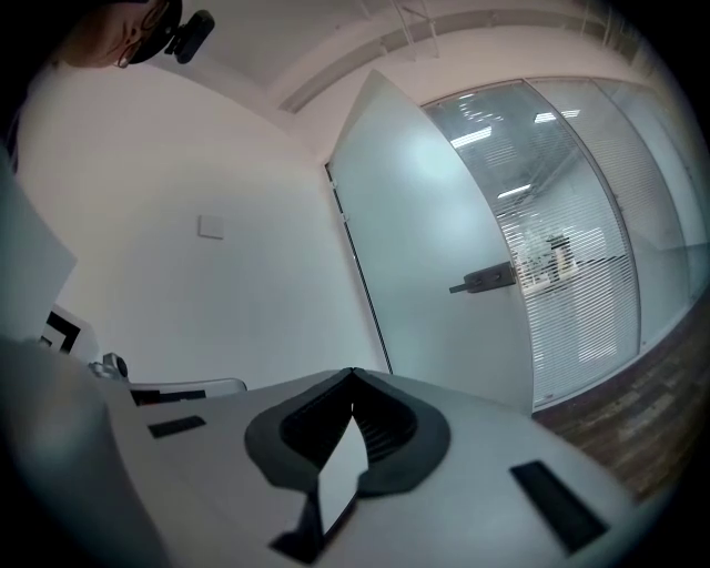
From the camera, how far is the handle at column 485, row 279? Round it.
Depth: 50 centimeters.
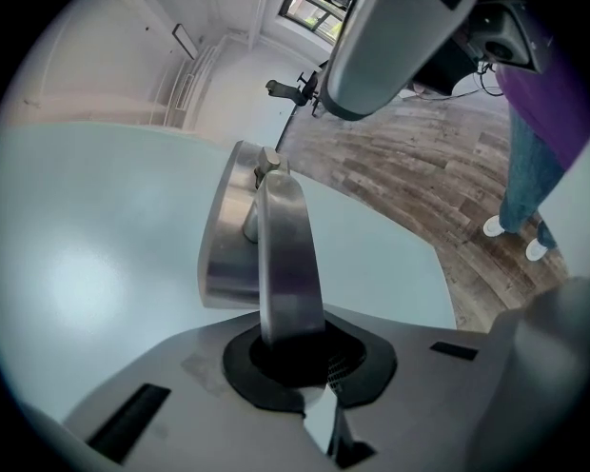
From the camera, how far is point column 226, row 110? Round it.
Depth: 281 centimeters.
